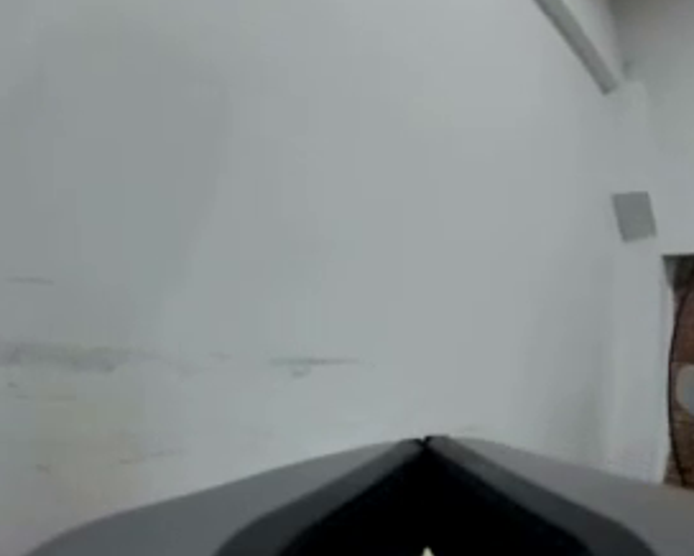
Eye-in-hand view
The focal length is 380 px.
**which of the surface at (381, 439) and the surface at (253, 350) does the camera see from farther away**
the surface at (381, 439)

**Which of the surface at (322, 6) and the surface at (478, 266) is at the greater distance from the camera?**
the surface at (478, 266)

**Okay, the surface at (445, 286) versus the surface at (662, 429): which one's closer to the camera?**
the surface at (445, 286)

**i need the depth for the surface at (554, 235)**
94.0 cm

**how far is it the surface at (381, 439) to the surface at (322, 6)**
66.4 cm

